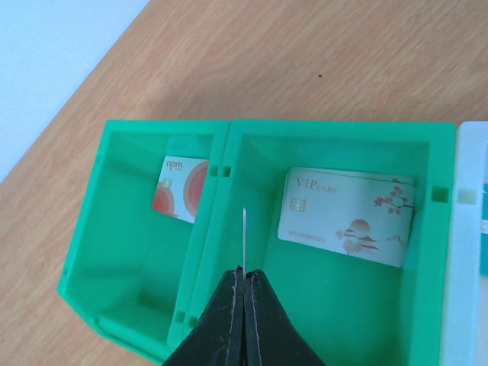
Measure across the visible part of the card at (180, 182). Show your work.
Real span ≈ 5.4 cm
Opposite edges: (172, 216), (187, 158)
Span in pixels = √((187 - 172)² + (216 - 158)²) = 60 px
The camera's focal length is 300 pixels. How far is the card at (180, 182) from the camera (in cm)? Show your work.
Distance from the camera = focal length × real span / span in pixels = 300 × 5.4 / 60 = 27.0 cm
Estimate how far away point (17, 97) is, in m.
0.387
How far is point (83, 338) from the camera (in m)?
0.303
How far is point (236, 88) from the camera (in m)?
0.296
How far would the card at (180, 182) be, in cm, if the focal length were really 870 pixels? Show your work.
Distance from the camera = focal length × real span / span in pixels = 870 × 5.4 / 60 = 78.3 cm
